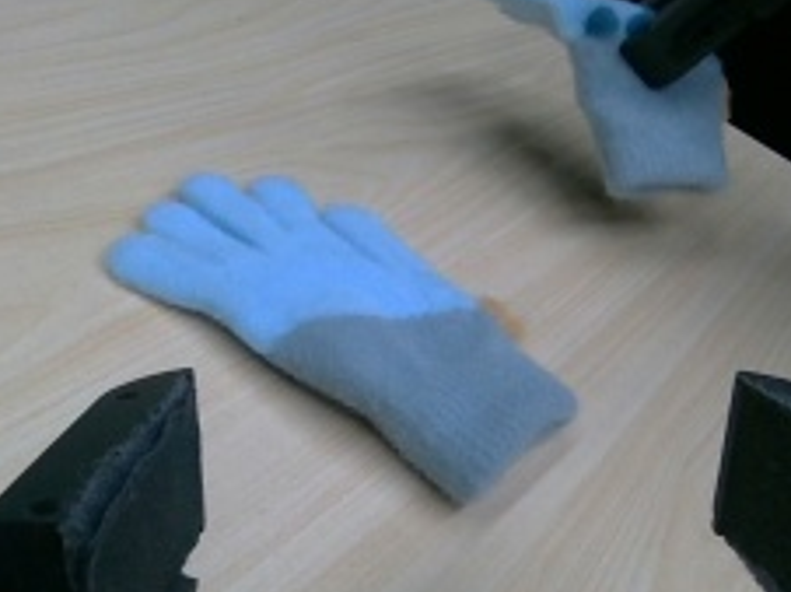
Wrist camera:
If the arm picks up the grey cuff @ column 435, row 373 and sets it down on the blue glove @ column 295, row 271, is its sideways motion in the image rightward? -> no
Suppose the frame were flipped horizontally; would the grey cuff then be rightward of the blue glove? -> no
If this photo were rotated 180 degrees, which would then sit nearer the top edge, the grey cuff or the blue glove? -> the grey cuff
